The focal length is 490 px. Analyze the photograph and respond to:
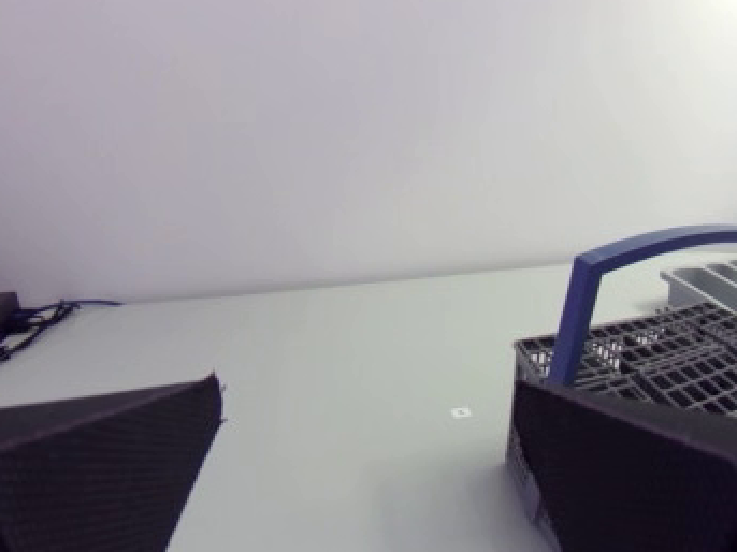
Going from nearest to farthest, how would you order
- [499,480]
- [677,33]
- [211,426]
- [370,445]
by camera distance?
[211,426], [499,480], [370,445], [677,33]

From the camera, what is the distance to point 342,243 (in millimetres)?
792

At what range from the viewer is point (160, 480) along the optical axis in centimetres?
7.7

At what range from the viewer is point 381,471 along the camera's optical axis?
0.39 m

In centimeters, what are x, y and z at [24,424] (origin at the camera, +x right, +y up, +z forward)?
(-4.7, -2.1, 5.3)

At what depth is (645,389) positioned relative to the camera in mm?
276

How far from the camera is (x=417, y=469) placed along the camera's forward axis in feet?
1.28

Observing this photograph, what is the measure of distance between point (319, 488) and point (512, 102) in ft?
2.16

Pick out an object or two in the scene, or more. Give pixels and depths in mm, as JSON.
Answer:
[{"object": "basket", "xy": [695, 346], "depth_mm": 309}]

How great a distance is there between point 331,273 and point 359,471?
0.45 m

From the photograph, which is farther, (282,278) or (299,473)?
(282,278)

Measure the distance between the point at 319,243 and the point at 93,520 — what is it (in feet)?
2.41

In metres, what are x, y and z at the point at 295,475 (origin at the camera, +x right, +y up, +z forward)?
(-0.063, -0.172, 0.390)

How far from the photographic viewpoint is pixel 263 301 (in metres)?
0.75

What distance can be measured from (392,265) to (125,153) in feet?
1.57

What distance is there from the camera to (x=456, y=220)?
0.81 meters

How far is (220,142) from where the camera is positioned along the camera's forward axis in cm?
70.7

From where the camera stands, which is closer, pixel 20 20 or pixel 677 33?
pixel 20 20
